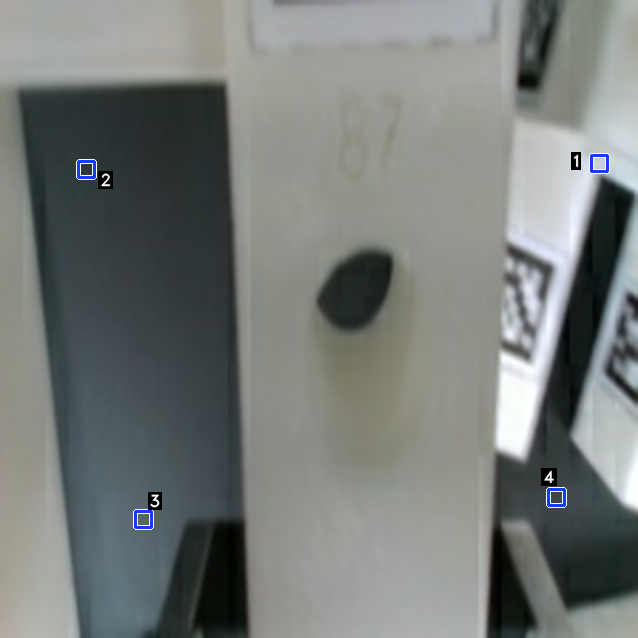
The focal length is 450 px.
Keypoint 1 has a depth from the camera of 162 millimeters.
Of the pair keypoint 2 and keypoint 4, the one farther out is keypoint 4.
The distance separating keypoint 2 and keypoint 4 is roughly 194 millimeters.
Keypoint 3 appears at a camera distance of 182 millimeters.
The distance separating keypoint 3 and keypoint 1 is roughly 189 millimeters.
